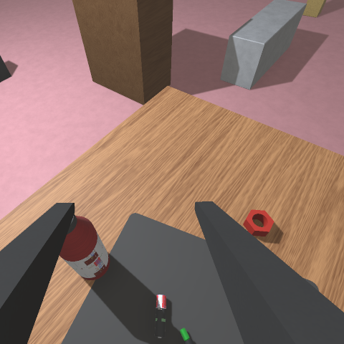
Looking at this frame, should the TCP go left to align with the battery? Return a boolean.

False

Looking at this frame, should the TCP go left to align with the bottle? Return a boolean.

True

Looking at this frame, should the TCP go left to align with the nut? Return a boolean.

False

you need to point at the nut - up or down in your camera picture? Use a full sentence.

Aiming the end effector at the nut requires, in the camera image, a move down.

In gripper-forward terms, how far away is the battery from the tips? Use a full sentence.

For the fingertips to be even with the battery, the arm must advance 149 millimetres.

